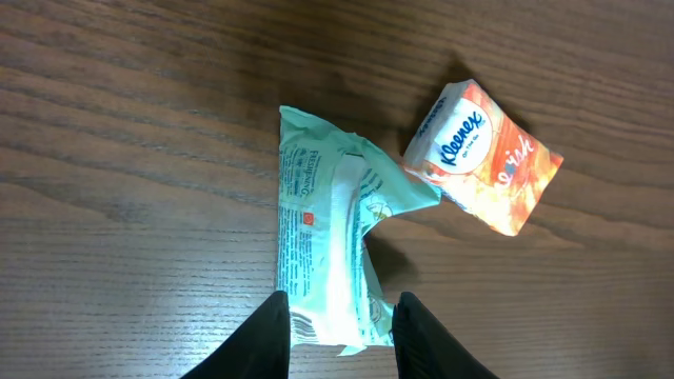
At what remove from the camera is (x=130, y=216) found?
0.527 feet

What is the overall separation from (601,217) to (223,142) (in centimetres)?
25.0

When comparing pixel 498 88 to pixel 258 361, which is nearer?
pixel 258 361

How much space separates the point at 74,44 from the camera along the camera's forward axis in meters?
0.14

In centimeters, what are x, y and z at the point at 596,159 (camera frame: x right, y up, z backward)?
(17.0, 2.0, -22.4)

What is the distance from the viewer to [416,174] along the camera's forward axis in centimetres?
17.6

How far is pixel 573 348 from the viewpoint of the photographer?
0.25 meters

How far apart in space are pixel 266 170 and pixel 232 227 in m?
0.03

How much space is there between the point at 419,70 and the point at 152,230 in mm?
159

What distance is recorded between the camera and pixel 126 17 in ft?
0.48

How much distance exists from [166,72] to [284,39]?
0.06 metres

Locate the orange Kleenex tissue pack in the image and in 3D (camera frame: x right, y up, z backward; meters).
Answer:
[484,158], at (0.070, 0.015, -0.165)

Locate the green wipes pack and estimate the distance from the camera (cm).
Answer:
(320, 242), 14.0 cm

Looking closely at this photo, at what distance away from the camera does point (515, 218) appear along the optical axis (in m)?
0.18

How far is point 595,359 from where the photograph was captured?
256 mm

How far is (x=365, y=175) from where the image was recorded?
14.1cm

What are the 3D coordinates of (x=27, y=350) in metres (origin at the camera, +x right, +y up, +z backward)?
(-0.147, -0.075, -0.160)

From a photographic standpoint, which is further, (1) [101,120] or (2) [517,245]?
(2) [517,245]

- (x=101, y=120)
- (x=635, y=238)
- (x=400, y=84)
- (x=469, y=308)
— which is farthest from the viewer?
(x=635, y=238)
